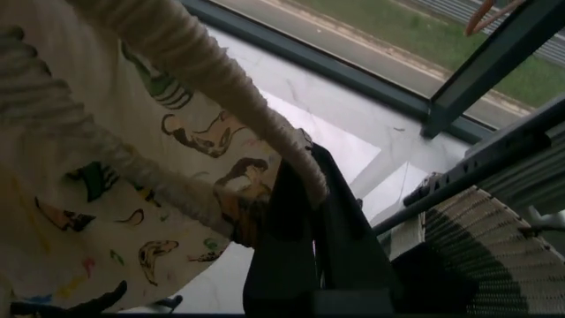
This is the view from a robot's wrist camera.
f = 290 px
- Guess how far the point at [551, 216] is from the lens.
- 45.0 inches
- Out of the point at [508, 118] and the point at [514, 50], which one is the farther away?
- The point at [508, 118]
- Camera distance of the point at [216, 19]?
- 50.6 inches
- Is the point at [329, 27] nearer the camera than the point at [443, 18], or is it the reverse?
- The point at [443, 18]
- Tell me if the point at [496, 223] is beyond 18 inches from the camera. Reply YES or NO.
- YES
